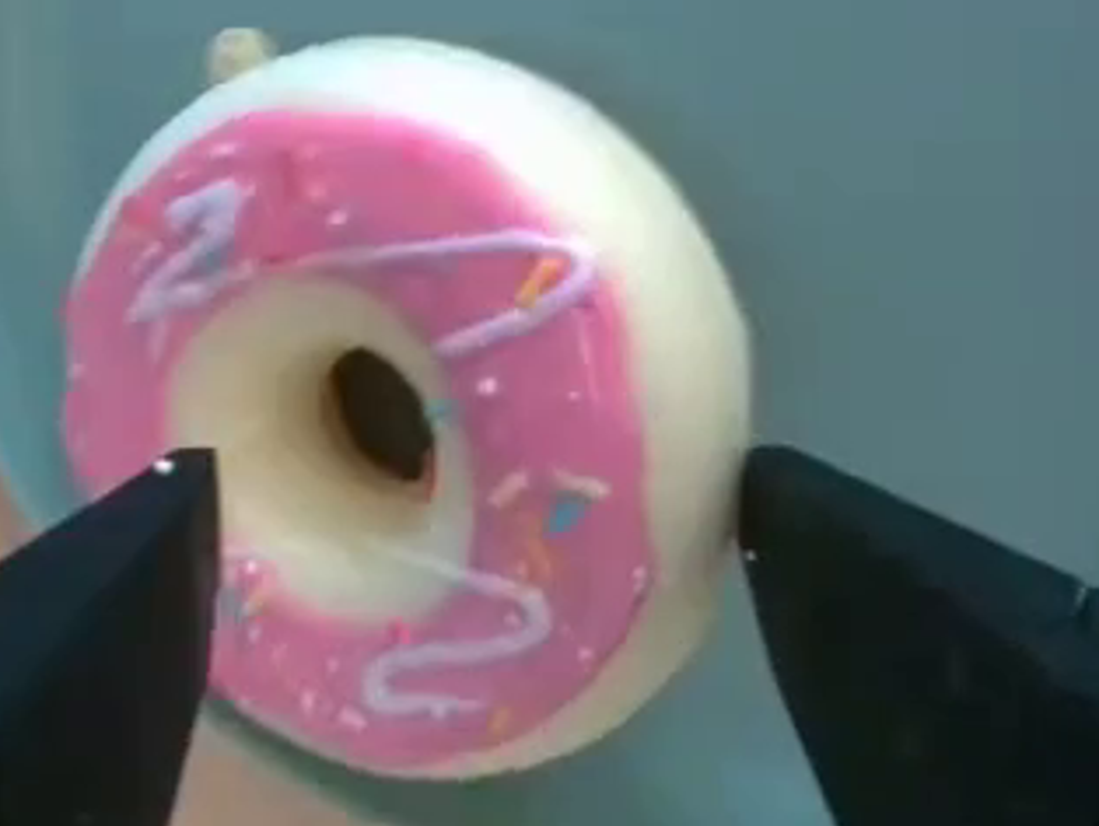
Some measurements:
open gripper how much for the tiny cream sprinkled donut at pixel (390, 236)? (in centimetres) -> 6.9
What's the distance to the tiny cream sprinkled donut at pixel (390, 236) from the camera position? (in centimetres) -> 10.3
